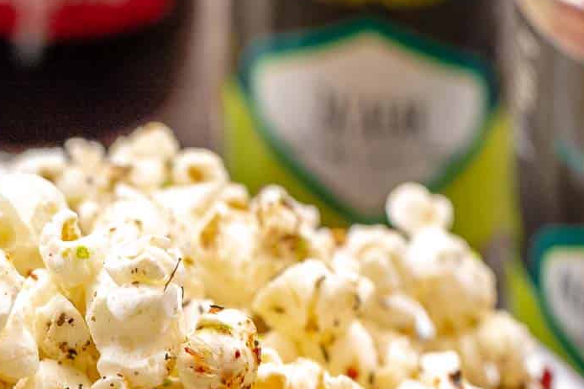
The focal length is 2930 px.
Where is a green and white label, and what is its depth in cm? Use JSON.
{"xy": [366, 109], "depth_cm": 56.4}
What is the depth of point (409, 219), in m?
0.459
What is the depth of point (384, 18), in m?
0.557
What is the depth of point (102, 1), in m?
0.608
